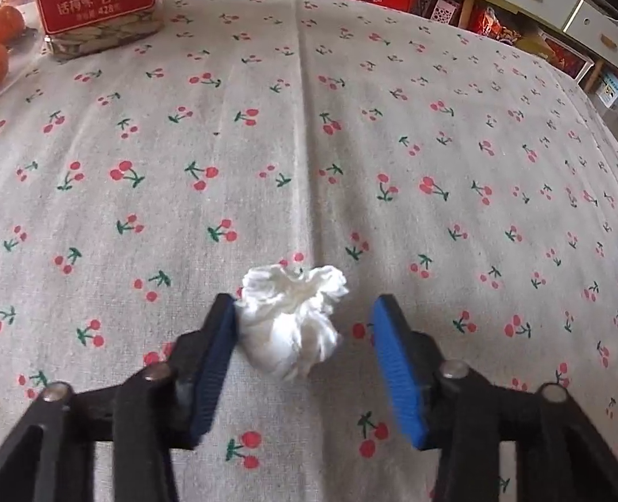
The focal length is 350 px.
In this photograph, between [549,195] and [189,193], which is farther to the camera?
[549,195]

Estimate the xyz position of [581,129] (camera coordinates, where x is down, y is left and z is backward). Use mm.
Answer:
(-112, -271, -257)

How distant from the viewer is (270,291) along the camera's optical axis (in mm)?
113

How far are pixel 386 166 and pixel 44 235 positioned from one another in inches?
6.75

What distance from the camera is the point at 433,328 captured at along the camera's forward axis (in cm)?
14.4

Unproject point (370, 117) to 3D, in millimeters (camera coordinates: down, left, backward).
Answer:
(-78, -37, -196)

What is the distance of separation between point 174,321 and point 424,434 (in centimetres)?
9.2

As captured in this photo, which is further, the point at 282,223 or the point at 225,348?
the point at 282,223

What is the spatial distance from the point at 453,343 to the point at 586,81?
171.1cm

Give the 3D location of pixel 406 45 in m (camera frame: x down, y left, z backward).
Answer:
(-0.167, -0.082, -0.248)

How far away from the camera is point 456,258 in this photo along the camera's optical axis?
0.163m

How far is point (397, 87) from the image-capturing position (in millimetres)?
216

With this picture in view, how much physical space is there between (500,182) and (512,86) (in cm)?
14.1

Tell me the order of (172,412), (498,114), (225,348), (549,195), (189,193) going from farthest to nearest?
(498,114) > (549,195) > (189,193) > (225,348) > (172,412)

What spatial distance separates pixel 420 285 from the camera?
152 millimetres

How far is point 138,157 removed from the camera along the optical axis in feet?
0.490

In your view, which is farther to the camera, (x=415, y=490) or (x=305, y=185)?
(x=305, y=185)

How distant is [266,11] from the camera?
9.00 inches

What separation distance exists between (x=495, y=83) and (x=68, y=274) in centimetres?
33.2

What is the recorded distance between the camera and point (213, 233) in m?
0.140

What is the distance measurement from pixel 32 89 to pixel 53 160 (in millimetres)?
77

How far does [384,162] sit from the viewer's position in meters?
0.182

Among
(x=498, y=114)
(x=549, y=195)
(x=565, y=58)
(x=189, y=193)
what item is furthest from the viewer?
(x=565, y=58)
